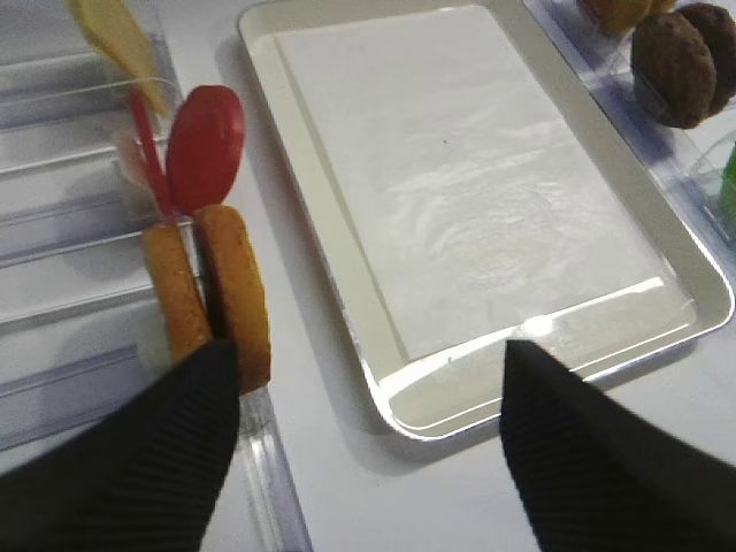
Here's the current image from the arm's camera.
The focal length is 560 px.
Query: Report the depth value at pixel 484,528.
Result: The depth of pixel 484,528 is 30.9 cm.
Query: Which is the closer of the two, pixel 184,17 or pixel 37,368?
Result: Of pixel 184,17 and pixel 37,368, the camera is closer to pixel 37,368.
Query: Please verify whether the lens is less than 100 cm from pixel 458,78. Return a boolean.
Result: true
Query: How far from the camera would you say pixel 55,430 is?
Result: The range from the camera to pixel 55,430 is 30.6 cm.
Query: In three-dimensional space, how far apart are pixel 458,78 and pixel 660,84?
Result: The distance of pixel 458,78 from pixel 660,84 is about 15.8 cm.
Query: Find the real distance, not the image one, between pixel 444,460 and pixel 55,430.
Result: Pixel 444,460 and pixel 55,430 sit about 21.4 cm from each other.
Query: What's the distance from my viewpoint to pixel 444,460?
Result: The camera sees pixel 444,460 at a depth of 32.4 cm.
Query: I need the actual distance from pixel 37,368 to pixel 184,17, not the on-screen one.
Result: Going straight from pixel 37,368 to pixel 184,17 covers 30.6 cm.
